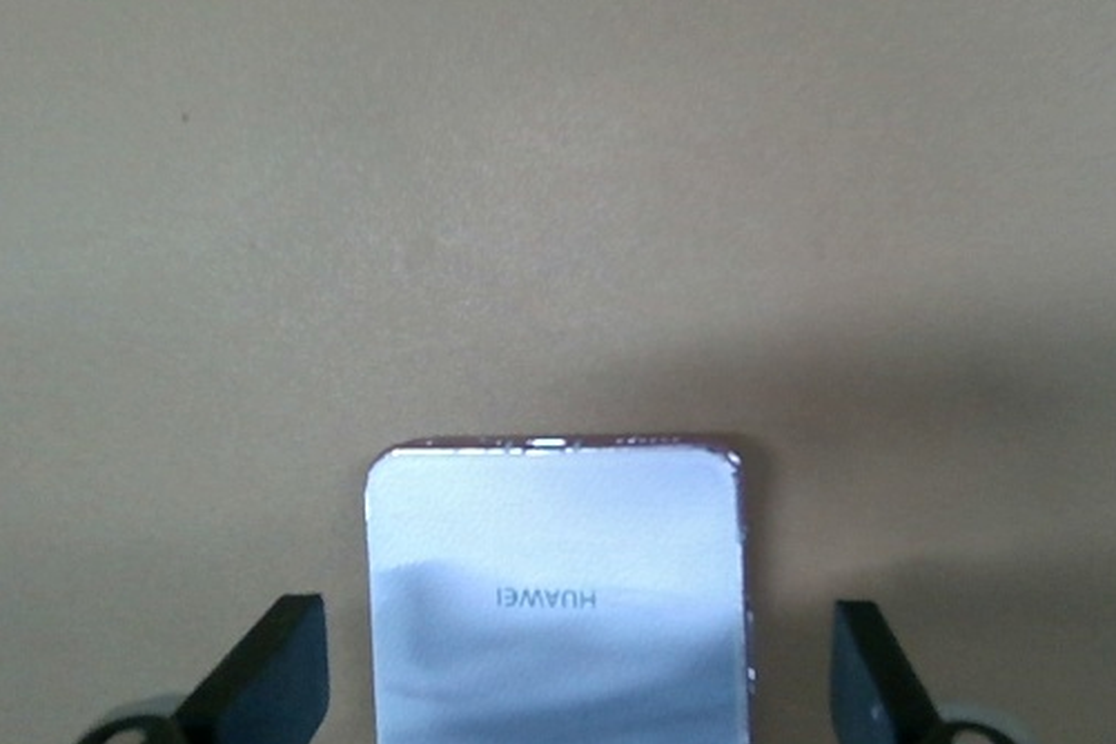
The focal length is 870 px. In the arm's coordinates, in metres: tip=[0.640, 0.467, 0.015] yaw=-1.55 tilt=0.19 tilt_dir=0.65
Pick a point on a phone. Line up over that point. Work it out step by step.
Phone: pixel (560, 631)
Going straight down, the gripper lands at: (590, 617)
Error right in the picture: about -0.006 m
Error up in the picture: about -0.003 m
Picture right, in the arm's axes = (cos(yaw), sin(yaw)) = (cos(-1.55), sin(-1.55)) = (0.021, -1.000)
Picture up, in the arm's axes = (-sin(yaw), cos(yaw)) = (1.000, 0.021)
Move = error right * picture right + error up * picture up = -0.006 * (0.021, -1.000) + (-0.003) * (1.000, 0.021) = (-0.003, 0.006) m
Target = tip + move = (0.640, 0.467) + (-0.003, 0.006) = (0.637, 0.473) m
Length of the move = sqrt((-0.003)^2 + 0.006^2) = 0.007 m
Lined up before the move (within 0.02 m)? 0.007 < 0.02, so yes
